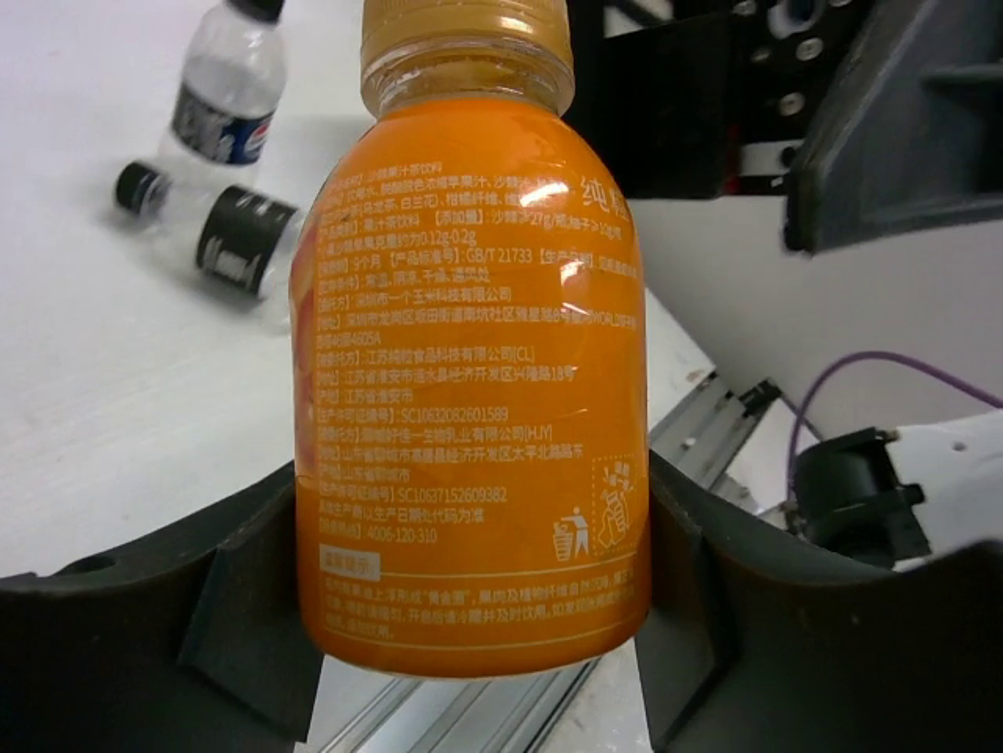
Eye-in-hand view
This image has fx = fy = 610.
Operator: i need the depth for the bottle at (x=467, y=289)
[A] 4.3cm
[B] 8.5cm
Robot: B
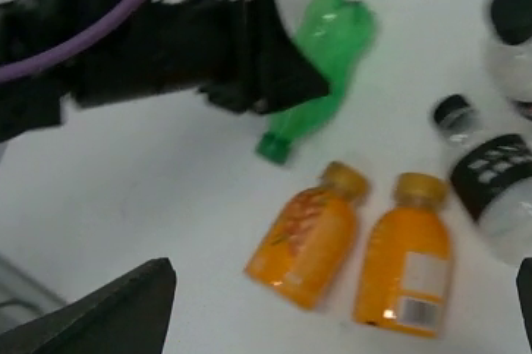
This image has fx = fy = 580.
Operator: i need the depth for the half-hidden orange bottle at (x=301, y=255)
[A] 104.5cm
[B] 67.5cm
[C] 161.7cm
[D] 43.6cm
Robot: D
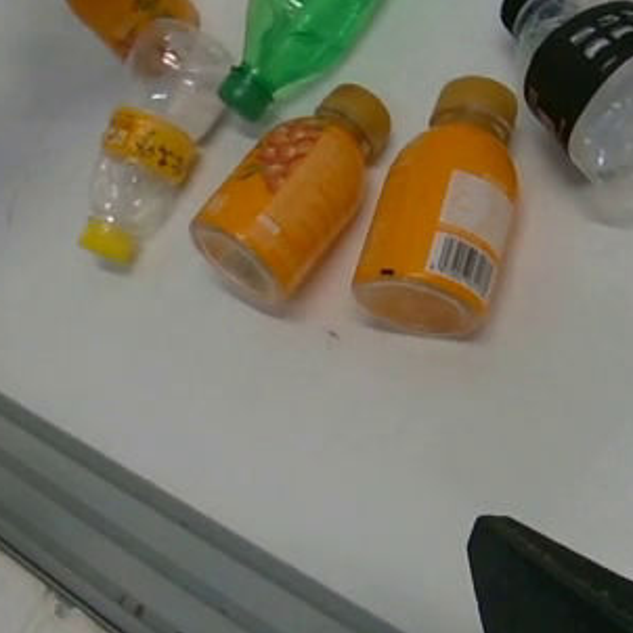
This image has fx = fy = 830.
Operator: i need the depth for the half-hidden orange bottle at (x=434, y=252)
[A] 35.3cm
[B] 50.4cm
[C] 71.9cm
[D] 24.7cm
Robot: A
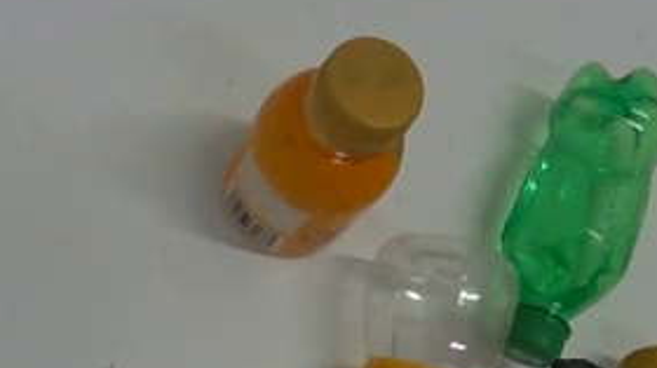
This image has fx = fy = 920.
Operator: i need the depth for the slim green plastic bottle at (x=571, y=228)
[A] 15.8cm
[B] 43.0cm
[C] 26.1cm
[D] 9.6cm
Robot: B
